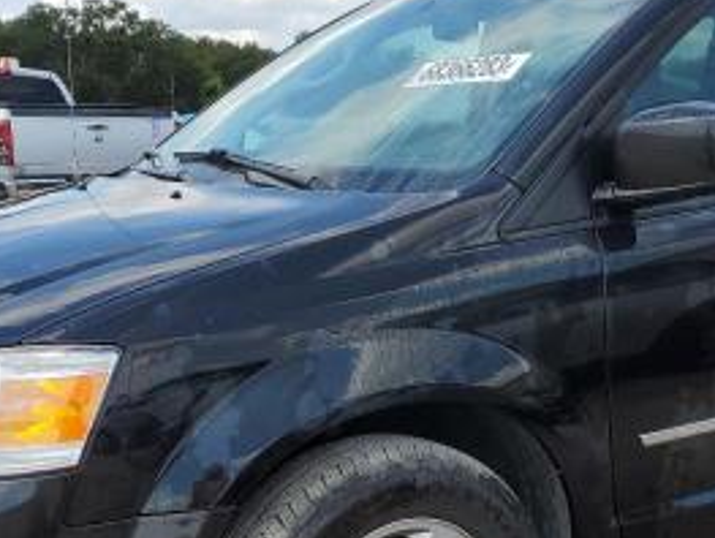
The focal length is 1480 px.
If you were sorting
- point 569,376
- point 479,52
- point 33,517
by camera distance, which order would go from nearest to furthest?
point 33,517 → point 569,376 → point 479,52

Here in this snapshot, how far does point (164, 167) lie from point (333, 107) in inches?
19.4

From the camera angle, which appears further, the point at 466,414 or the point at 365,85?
the point at 365,85

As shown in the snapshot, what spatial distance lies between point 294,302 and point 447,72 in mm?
1017

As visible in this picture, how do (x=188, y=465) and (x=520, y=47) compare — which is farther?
(x=520, y=47)

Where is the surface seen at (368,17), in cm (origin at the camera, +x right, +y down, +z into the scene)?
(4, -72, 436)

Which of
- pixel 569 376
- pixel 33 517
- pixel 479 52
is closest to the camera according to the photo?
pixel 33 517

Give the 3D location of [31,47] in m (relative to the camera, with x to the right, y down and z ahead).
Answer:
(-17.34, -11.79, 83.74)

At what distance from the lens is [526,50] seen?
11.6 ft

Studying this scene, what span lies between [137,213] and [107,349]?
72 cm

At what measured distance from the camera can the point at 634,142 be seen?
10.2 ft

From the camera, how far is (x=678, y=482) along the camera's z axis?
10.8 feet

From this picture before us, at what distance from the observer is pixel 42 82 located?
1683cm

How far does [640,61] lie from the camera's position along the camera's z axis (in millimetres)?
3341

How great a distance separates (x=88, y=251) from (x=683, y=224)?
1.29 m

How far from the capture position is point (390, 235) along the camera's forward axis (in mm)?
3014

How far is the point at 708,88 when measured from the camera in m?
3.47

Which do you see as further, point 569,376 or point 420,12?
point 420,12

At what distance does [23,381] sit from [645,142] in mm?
1344

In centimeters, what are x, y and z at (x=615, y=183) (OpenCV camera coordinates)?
(56, -19, 321)

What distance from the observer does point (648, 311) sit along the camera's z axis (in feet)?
10.6

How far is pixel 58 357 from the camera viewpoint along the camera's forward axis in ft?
8.91

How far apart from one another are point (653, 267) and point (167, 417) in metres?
1.16
